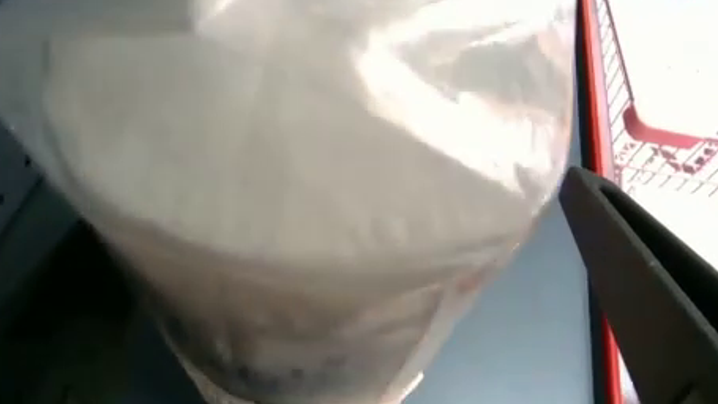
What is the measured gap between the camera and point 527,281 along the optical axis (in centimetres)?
26.4

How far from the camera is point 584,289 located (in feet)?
0.87

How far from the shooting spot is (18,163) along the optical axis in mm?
249

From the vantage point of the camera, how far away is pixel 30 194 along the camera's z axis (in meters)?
0.26

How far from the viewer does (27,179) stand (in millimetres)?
257
